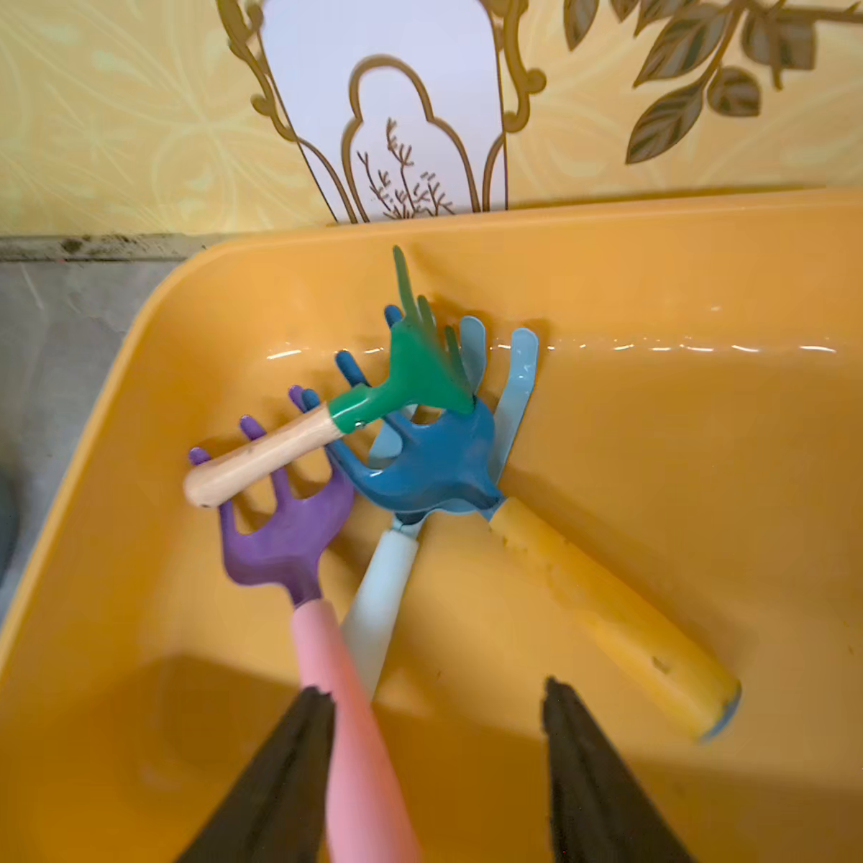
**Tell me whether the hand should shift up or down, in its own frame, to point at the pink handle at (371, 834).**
down

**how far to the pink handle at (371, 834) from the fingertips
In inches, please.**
2.9 inches

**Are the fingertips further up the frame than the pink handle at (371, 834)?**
yes

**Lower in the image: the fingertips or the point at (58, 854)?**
the point at (58, 854)

